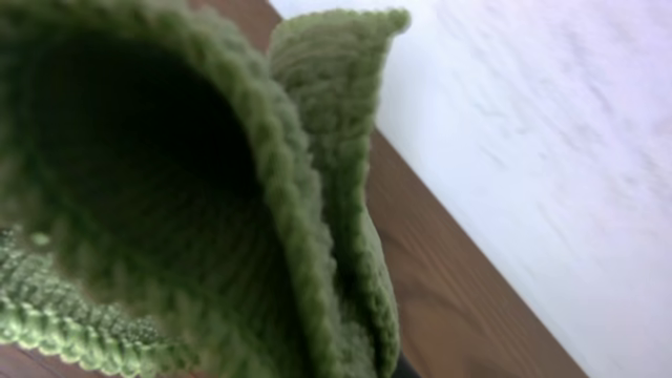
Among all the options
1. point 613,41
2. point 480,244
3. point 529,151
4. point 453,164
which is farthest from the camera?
point 480,244

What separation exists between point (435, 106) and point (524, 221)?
0.140 metres

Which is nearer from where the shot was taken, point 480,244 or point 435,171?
point 435,171

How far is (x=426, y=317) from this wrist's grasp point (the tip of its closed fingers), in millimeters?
227

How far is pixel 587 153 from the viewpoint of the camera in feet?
0.903

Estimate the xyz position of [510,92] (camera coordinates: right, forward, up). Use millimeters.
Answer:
(139, 274, 78)

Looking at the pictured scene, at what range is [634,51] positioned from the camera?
0.752 ft

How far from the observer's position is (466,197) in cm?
33.5

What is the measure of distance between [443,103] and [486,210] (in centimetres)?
11.5

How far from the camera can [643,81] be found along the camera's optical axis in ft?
0.775

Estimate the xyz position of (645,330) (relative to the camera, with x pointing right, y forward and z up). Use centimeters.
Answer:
(31.1, 34.4, -14.3)

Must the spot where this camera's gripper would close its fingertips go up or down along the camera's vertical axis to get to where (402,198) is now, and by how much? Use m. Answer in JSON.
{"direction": "up", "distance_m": 0.025}

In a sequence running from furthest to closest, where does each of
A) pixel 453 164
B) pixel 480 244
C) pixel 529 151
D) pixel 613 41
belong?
pixel 480 244 > pixel 453 164 > pixel 529 151 > pixel 613 41

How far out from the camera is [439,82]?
0.953 ft

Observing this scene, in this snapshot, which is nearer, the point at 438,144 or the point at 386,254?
the point at 386,254

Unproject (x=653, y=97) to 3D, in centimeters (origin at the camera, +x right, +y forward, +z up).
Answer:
(22.2, 23.9, 6.5)

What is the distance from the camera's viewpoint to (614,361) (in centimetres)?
38.3

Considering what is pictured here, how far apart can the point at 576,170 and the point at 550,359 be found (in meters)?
0.224

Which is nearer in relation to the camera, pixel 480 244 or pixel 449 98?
pixel 449 98

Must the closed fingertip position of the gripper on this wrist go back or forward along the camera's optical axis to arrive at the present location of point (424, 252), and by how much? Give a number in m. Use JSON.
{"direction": "forward", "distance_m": 0.214}

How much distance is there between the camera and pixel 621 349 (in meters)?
0.369

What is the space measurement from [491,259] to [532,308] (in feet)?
0.294

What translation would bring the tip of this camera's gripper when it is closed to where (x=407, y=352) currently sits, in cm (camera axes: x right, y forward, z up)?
(5.7, 18.1, -9.9)

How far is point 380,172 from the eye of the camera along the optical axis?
302 mm

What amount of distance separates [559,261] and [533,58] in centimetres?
20.2

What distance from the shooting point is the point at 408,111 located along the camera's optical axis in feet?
1.013

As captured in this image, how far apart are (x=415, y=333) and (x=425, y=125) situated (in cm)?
18.1
